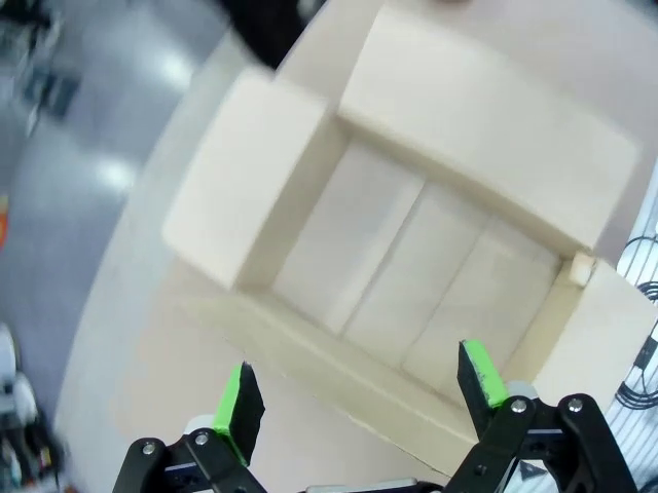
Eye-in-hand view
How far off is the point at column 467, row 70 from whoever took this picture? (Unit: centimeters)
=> About 37 cm.
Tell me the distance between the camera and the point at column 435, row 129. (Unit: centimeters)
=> About 38 cm.
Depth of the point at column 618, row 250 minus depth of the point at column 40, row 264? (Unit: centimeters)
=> About -132 cm.
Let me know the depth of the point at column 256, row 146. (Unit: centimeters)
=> About 41 cm.
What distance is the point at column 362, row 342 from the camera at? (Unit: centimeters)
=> About 51 cm.
